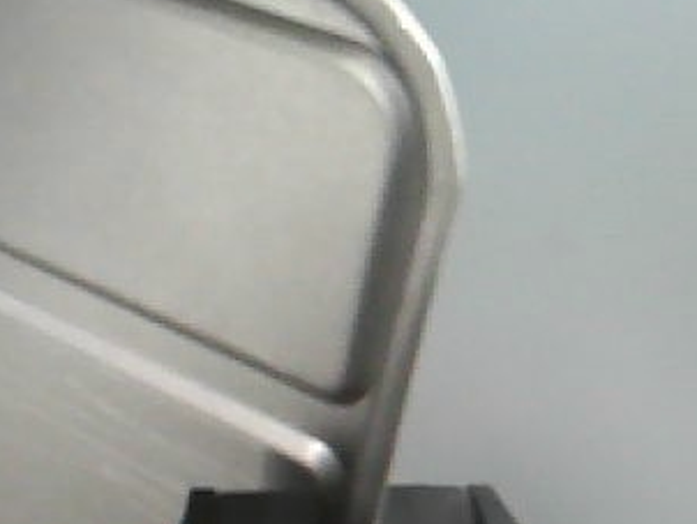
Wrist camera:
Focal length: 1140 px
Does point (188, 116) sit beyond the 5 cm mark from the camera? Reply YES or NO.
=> YES
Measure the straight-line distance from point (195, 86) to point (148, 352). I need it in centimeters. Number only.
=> 3.0
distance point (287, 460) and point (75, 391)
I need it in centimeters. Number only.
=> 2.7
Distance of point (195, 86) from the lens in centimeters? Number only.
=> 11.0
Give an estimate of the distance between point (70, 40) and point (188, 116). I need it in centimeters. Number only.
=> 1.5
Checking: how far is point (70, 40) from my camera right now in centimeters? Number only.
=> 11.4
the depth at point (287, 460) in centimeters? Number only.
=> 11.5
